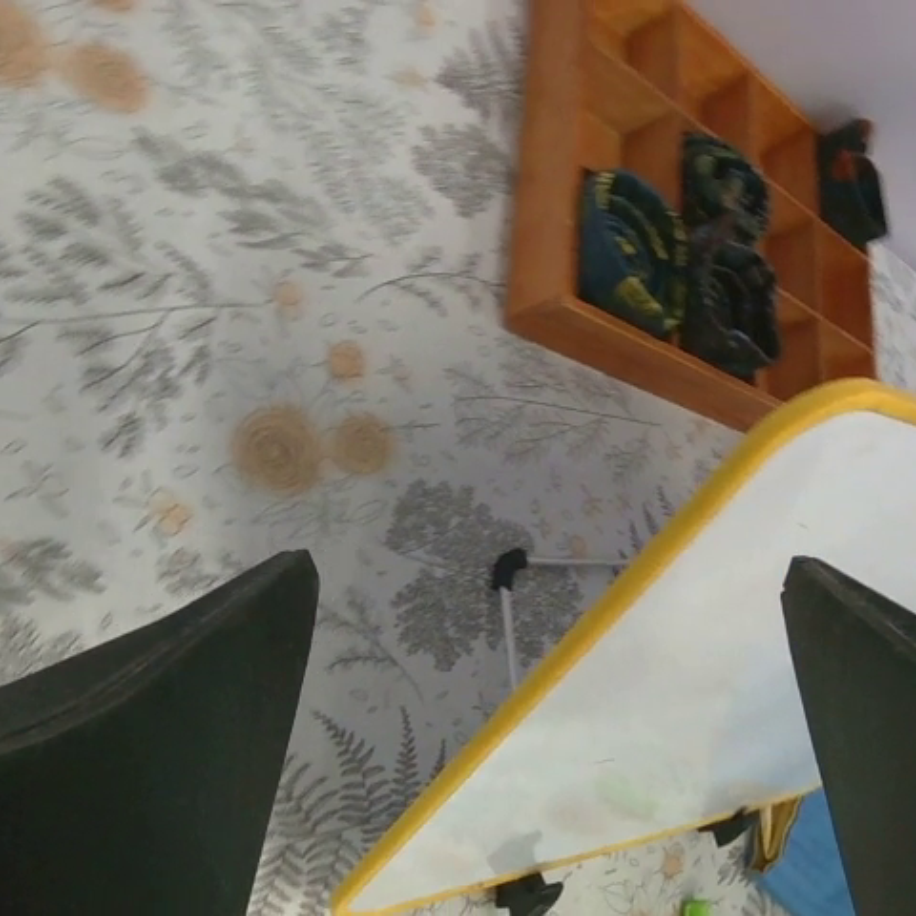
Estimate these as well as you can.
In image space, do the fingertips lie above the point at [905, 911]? Yes.
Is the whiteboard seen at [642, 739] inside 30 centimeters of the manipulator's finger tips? Yes.
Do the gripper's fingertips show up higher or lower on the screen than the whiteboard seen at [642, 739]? Higher.
